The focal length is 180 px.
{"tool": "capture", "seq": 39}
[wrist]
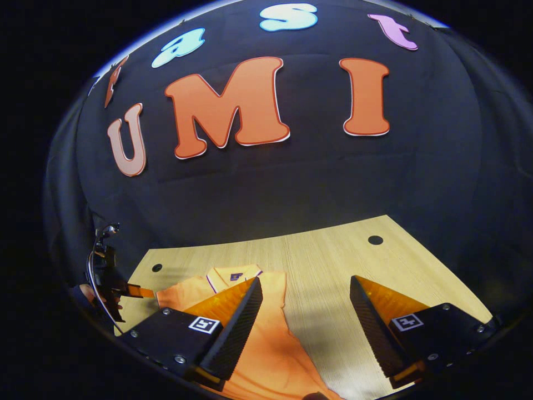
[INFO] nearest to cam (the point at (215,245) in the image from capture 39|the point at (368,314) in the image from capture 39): the point at (368,314) in the image from capture 39
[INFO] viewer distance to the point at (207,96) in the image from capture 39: 38.2 centimeters
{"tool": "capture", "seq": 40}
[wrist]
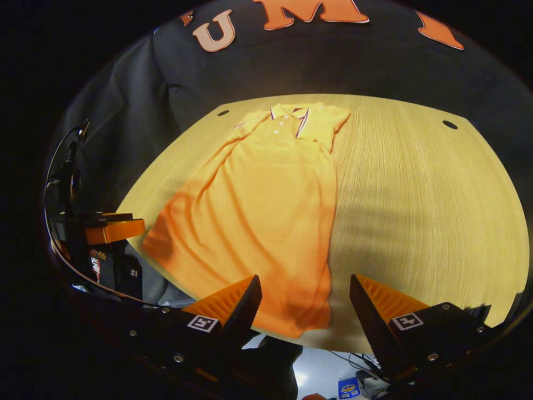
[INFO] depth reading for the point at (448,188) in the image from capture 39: 37.3 centimeters
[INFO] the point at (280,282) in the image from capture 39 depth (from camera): 41.6 centimeters
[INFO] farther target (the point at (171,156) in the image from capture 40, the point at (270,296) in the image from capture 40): the point at (171,156) in the image from capture 40
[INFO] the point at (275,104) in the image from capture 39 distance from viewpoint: 39.2 centimeters
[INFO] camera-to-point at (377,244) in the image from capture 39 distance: 46.1 centimeters
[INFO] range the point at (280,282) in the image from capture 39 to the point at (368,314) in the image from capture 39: 37.7 centimeters
